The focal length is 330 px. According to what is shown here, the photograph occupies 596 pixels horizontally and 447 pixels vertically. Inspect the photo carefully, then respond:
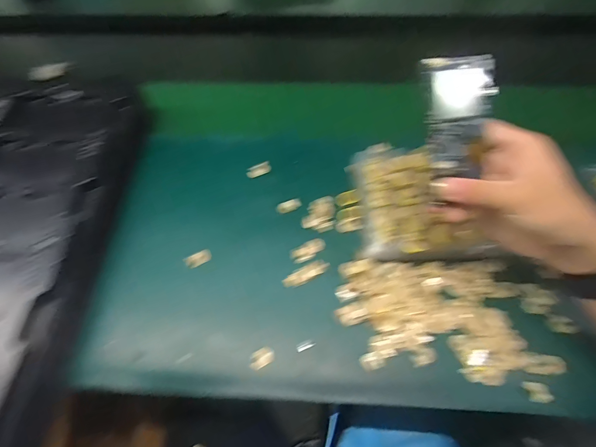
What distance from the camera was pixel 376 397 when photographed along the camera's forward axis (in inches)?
13.47

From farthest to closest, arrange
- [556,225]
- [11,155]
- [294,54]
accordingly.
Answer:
[294,54] → [11,155] → [556,225]

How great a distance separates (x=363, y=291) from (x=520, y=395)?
0.592ft

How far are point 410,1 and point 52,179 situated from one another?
1.321 m

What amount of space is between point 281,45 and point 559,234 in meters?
0.717

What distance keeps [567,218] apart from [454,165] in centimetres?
9.5

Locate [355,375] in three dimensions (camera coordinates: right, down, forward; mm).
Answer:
(58, 158, 351)

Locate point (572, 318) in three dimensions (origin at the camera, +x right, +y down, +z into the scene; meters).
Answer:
(0.295, 0.102, 0.380)

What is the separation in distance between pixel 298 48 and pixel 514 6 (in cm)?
65.1

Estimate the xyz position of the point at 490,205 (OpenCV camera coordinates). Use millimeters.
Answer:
(165, -15, 298)

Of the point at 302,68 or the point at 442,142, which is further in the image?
the point at 302,68

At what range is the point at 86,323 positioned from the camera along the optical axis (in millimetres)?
359

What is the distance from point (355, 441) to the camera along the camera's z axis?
0.449 meters

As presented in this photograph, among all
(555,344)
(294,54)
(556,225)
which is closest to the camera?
(556,225)

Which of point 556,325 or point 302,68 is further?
point 302,68

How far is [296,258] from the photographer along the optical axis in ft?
1.372

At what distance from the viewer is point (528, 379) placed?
36.5 cm

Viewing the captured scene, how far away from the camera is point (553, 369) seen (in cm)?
36.2

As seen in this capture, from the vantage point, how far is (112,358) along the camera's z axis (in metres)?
0.353

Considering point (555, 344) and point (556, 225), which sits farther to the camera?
point (555, 344)

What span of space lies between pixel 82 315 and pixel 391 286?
35.5cm

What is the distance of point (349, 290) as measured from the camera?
0.398 metres

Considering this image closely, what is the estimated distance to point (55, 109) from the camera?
0.456 meters
